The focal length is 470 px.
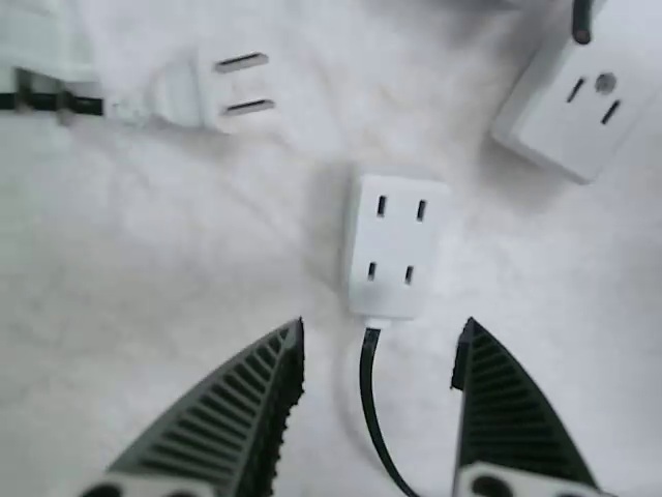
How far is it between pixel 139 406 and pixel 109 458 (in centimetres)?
3.6

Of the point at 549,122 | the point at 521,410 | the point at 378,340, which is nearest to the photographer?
the point at 521,410

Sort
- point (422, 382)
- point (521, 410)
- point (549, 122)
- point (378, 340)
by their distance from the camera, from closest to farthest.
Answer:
point (521, 410) → point (549, 122) → point (378, 340) → point (422, 382)

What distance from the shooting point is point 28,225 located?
166 millimetres

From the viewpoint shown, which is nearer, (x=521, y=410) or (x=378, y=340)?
(x=521, y=410)

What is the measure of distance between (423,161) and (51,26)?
11.4 cm

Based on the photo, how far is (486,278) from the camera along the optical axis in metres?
0.169

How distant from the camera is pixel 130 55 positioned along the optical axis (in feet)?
0.453

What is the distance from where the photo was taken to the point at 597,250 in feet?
0.538

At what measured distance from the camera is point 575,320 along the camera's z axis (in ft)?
0.581

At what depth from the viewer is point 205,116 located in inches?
5.43

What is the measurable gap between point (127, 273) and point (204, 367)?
49mm

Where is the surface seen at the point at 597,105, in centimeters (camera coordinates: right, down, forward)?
(7.7, -3.8, 13.1)

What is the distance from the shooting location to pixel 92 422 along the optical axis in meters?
0.205

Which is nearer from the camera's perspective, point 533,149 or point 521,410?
point 521,410

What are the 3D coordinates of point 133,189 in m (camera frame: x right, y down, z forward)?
(-0.063, -0.018, 0.159)

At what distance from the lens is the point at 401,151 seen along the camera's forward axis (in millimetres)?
150

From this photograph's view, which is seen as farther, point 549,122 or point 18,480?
point 18,480

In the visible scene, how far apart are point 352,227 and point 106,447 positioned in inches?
6.14

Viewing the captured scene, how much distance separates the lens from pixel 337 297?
17.5cm

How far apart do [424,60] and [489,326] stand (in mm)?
100

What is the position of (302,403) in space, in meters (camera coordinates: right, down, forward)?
(-0.008, 0.067, 0.198)

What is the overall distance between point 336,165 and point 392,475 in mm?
133
